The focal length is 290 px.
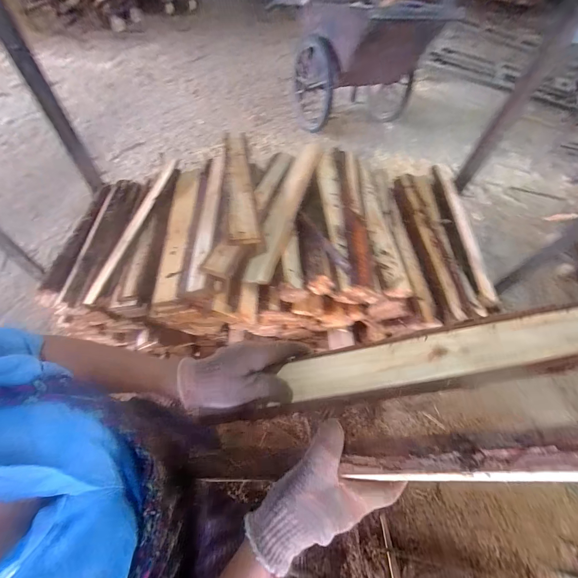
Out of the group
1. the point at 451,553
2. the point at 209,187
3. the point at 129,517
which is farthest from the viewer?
the point at 451,553

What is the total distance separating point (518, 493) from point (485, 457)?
153.5 centimetres

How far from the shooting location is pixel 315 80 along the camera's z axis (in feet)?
7.404

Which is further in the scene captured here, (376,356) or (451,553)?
(451,553)

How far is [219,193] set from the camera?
2.485 feet

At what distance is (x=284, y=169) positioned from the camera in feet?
2.655

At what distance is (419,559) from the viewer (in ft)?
3.674

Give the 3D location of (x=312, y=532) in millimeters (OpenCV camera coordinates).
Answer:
(23, 233, 278)

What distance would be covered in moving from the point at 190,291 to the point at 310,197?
375 mm

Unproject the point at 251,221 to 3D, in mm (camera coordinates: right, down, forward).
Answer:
(-85, -154, 659)

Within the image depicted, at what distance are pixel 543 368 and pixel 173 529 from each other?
393 mm

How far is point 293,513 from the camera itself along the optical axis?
272 mm

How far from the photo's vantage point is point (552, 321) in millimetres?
287

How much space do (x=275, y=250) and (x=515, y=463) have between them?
1.732 ft

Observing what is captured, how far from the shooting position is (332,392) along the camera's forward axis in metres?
0.351

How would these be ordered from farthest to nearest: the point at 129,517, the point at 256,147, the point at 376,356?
the point at 256,147
the point at 376,356
the point at 129,517

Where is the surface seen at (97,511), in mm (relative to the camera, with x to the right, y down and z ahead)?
(-148, 172, 224)

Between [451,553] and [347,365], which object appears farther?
[451,553]

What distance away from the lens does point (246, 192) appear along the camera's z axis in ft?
2.346

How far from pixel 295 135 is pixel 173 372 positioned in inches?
97.82

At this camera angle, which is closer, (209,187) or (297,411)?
(297,411)

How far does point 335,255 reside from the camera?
0.626 meters

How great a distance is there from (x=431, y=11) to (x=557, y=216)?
1611 mm
